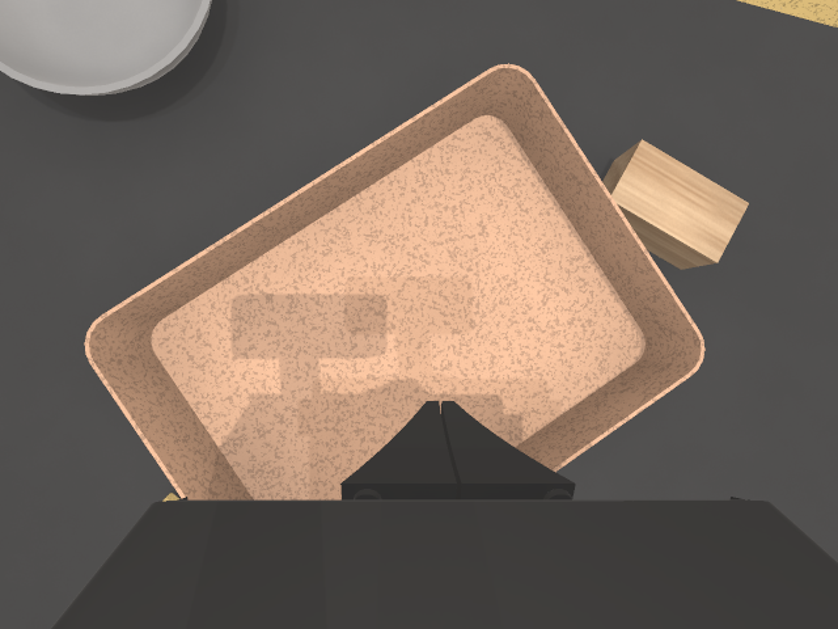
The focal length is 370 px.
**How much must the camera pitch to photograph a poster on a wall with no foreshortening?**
87 degrees

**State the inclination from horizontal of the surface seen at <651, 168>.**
0 degrees

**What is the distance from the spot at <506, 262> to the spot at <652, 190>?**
3 inches

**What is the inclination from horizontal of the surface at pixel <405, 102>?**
0 degrees

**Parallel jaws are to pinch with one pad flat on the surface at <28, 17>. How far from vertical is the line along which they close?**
35 degrees

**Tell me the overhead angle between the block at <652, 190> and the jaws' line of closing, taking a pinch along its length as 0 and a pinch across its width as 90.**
29 degrees

